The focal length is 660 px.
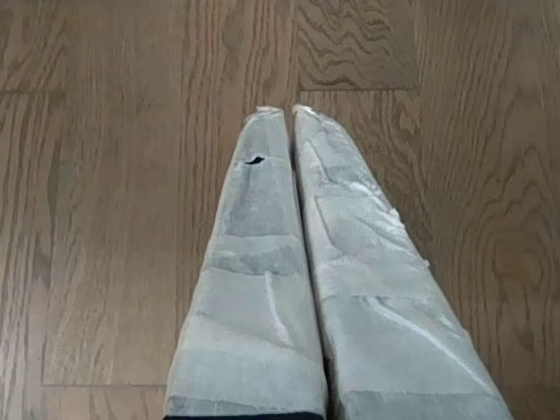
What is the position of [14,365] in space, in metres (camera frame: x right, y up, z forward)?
(-0.261, -0.153, 0.641)

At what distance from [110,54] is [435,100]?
364 millimetres

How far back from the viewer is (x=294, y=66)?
731 mm

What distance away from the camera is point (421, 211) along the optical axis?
69.9 cm

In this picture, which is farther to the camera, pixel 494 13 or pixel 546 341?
pixel 494 13

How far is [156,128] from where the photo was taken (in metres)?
0.706

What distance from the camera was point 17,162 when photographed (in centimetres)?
68.9

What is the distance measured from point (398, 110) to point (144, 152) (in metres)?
0.278

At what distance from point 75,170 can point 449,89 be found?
16.34 inches

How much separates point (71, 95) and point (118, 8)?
4.66 inches

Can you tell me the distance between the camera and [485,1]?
76.0cm

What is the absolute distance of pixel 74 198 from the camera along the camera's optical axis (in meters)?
0.683

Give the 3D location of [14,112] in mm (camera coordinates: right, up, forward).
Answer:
(-293, 107, 702)

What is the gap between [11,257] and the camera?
66.5cm

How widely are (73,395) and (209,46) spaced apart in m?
0.394

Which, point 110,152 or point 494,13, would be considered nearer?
point 110,152

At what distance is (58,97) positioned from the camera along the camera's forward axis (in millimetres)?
709

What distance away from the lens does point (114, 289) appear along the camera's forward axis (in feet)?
2.175

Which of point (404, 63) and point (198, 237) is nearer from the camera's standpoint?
point (198, 237)

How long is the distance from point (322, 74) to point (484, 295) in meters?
0.285

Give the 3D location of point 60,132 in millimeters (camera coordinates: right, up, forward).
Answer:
(-240, 84, 700)
